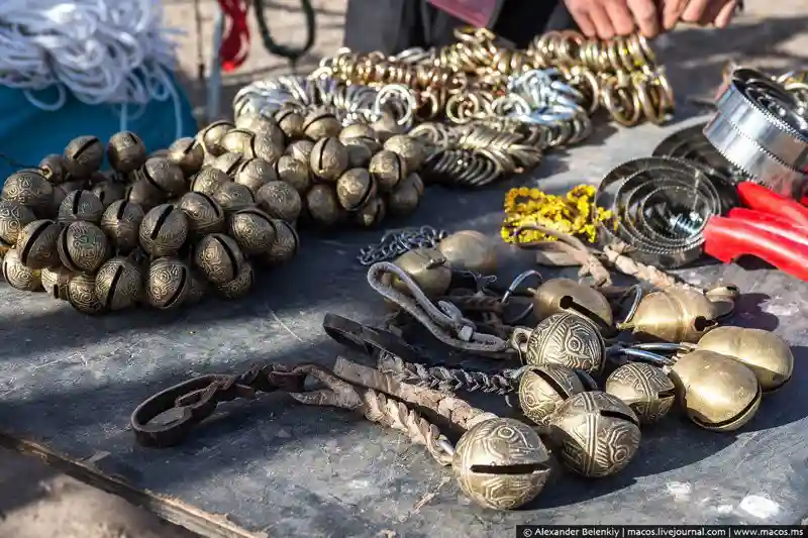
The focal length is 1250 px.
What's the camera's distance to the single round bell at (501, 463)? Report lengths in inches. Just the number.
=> 21.9
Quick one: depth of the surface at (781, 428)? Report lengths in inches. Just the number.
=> 25.1
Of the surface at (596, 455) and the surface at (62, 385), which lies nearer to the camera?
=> surface at (596, 455)
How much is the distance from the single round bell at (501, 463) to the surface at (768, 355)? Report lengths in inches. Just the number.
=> 6.8
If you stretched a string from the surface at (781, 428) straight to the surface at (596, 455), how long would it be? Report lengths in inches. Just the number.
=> 4.8
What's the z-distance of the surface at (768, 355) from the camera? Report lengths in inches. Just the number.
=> 25.3
